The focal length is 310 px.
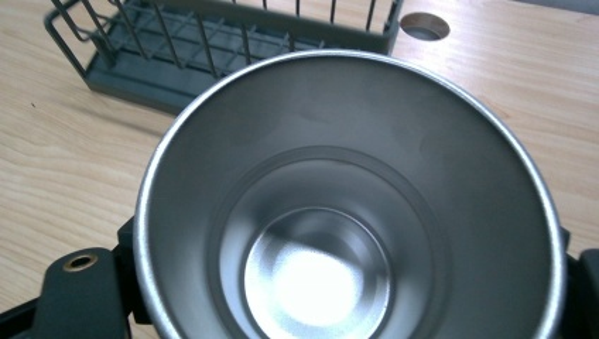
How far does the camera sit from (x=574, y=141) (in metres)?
0.232

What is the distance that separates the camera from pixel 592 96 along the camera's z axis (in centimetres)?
25.8

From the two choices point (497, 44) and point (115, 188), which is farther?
point (497, 44)

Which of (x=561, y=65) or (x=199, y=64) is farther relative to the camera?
(x=561, y=65)

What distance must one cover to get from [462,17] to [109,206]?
0.370 meters

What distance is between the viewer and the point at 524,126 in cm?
24.1

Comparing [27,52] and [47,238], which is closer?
[47,238]

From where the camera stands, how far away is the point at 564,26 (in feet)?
1.022

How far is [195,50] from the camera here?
25.4 cm

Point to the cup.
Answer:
(339, 205)

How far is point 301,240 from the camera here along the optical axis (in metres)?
0.118

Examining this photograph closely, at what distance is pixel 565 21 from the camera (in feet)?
1.034

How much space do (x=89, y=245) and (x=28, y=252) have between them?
0.036 metres

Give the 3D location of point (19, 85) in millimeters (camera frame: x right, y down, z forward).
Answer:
(-241, -72, 263)

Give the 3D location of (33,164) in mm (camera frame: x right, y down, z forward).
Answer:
(-192, -3, 220)

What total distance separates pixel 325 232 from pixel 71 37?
0.331 meters

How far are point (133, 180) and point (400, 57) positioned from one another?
249 mm

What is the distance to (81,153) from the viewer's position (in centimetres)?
22.5
